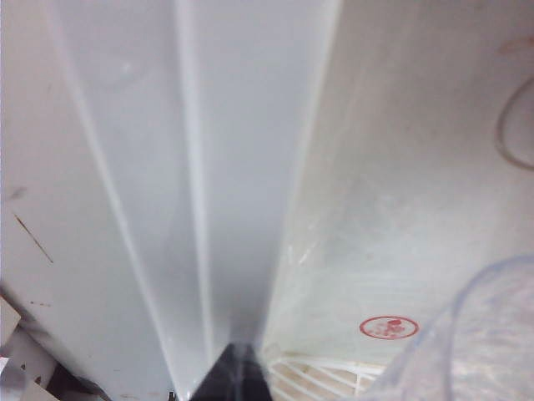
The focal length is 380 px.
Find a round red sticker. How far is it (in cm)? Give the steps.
Position in the image: (385, 327)
Opposite edges: (360, 327), (418, 327)
Apparent size = 418 - 360 = 58 px
True size ≈ 2.6 cm
Distance from the camera = focal length * true size / apparent size = 380 * 2.6 / 58 = 17.0 cm
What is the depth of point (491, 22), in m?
0.073
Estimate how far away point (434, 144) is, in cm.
9.5
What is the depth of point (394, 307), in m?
0.159
